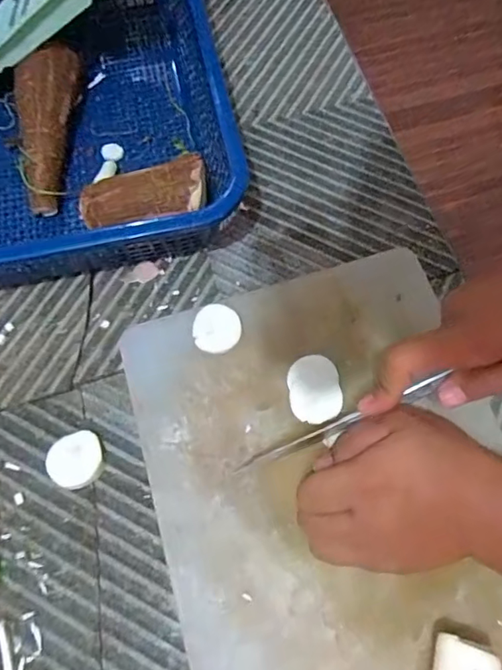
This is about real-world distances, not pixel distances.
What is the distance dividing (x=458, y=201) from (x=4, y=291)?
39.2 cm

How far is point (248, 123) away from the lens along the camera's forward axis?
1.552 feet

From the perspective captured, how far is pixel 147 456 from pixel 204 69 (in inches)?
14.42

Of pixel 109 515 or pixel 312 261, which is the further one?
pixel 312 261

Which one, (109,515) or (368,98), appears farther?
(368,98)

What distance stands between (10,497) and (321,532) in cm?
21.2

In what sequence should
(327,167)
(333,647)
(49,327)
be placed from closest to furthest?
1. (333,647)
2. (49,327)
3. (327,167)

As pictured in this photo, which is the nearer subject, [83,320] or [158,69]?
[83,320]

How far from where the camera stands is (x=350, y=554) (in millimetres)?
316

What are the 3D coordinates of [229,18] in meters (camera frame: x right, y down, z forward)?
(-0.021, -0.338, 0.518)

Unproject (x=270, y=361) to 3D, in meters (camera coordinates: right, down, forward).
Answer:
(0.016, 0.017, 0.396)

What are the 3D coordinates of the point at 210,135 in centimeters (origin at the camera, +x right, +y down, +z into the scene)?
(-3.6, -18.8, 46.4)

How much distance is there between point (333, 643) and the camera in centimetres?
33.6

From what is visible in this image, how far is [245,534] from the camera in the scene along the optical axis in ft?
1.173

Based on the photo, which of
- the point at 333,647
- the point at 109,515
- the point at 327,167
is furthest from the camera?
the point at 327,167

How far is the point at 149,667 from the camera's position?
0.341 metres

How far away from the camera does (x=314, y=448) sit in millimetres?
375

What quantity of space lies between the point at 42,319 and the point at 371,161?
1.032 feet

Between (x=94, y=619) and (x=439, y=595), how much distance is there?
220mm

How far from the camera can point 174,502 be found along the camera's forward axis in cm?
36.5

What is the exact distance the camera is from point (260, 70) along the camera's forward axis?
0.498m

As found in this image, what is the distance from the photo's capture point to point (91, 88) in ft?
1.590

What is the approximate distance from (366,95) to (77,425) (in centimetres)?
39.4
